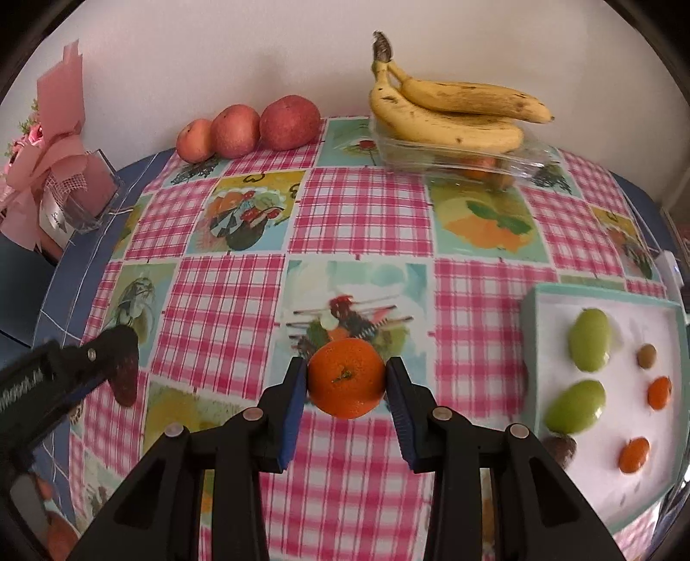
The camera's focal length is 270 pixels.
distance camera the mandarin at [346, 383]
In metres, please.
approximately 0.109 m
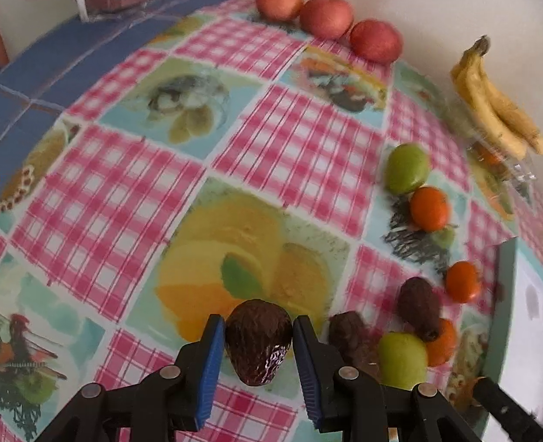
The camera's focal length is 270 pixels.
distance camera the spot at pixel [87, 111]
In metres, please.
approximately 0.192 m
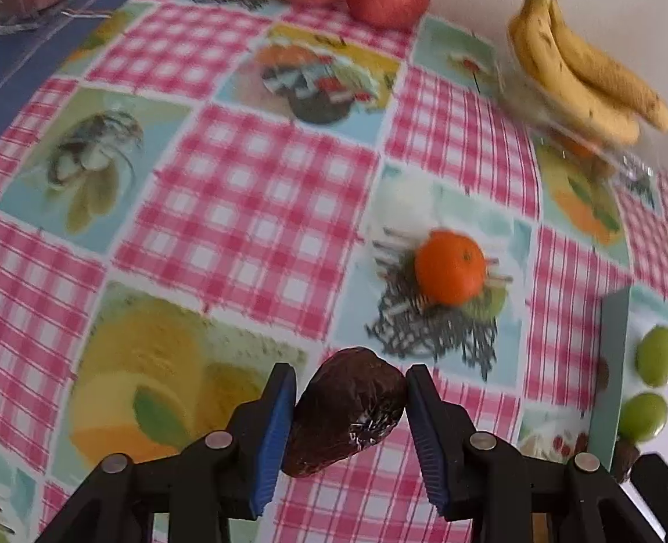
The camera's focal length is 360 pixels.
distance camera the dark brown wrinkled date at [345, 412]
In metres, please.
approximately 0.099 m
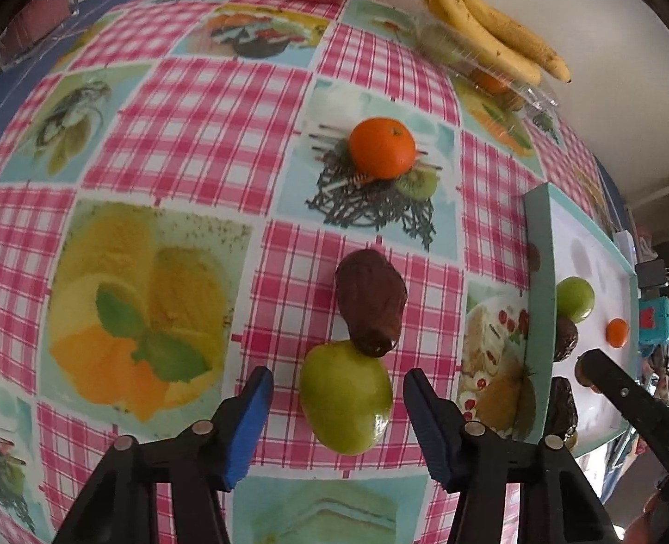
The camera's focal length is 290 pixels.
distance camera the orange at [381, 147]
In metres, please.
approximately 0.140 m
